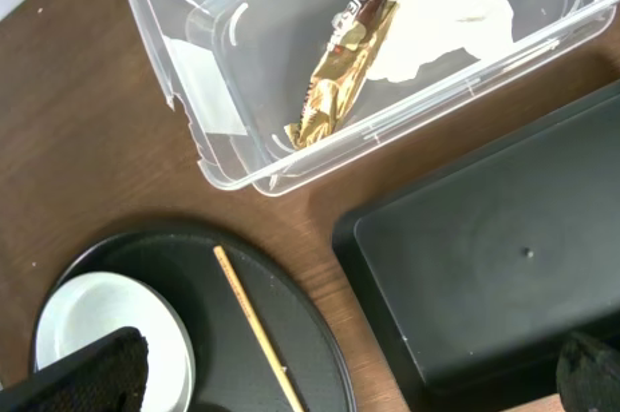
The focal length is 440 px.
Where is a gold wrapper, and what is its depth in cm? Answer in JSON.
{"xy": [363, 22], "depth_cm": 30.1}
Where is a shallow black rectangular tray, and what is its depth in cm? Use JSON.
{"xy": [584, 230], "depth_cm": 33.4}
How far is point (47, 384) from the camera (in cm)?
6.7
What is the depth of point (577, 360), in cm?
8.7
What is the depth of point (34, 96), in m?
0.464
